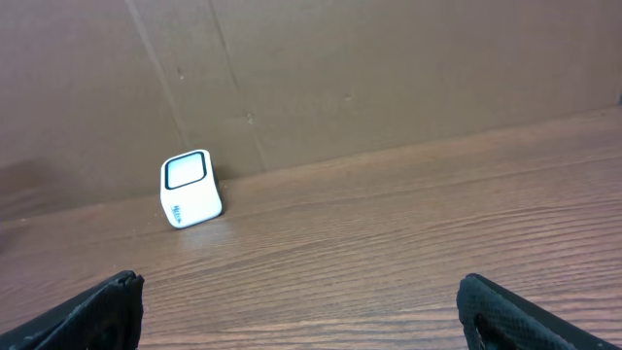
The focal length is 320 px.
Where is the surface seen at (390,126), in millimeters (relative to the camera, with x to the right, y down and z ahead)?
(156, -89, 599)

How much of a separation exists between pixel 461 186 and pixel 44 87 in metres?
0.78

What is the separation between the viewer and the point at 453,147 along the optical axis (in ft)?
1.83

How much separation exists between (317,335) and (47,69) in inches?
27.18

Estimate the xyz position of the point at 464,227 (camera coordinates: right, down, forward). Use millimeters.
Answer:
(184, 64, 370)

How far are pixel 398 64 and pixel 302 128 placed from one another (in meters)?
0.21

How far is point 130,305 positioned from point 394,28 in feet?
1.81

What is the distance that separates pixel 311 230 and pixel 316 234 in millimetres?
14

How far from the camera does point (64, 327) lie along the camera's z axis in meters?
0.07

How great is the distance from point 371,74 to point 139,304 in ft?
1.76

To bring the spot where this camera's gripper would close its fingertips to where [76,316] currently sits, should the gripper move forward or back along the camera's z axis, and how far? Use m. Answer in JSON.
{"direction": "back", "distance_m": 0.027}

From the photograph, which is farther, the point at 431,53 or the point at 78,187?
the point at 78,187

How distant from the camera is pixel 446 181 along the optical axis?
1.534ft

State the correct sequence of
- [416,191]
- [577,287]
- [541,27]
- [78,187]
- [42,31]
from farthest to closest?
[78,187] → [42,31] → [541,27] → [416,191] → [577,287]

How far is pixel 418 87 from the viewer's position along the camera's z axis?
0.56 metres

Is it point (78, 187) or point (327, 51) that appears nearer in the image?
point (327, 51)

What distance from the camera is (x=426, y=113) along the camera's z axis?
22.93 inches

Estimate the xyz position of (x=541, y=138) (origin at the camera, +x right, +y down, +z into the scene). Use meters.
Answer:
(0.384, -0.058, 0.513)

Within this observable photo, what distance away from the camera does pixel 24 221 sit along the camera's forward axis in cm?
73.4

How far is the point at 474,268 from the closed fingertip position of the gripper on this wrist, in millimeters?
281

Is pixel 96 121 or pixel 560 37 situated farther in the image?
pixel 96 121

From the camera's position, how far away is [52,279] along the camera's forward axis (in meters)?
0.48

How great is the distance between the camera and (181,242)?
1.598 feet

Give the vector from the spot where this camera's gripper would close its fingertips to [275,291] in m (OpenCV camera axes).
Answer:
(-0.036, 0.096, 0.256)

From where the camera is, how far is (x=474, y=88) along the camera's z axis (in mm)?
556

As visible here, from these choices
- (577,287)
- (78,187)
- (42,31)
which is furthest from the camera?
(78,187)

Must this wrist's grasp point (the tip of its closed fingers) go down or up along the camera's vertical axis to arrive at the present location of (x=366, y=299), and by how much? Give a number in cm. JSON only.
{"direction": "down", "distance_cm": 9.0}
